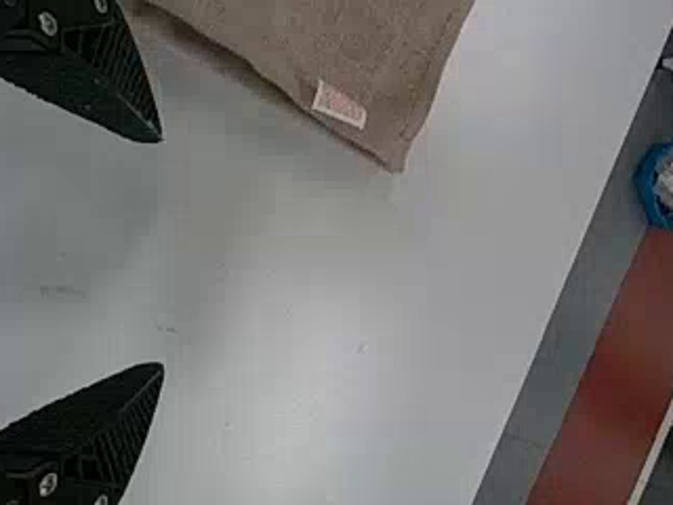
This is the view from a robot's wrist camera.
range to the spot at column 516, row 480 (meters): 1.73
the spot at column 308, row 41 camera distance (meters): 0.23
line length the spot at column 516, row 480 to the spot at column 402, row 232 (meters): 1.83
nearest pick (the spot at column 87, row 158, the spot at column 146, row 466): spot at column 87, row 158
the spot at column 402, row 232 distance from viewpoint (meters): 0.28
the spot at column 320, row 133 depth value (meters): 0.24
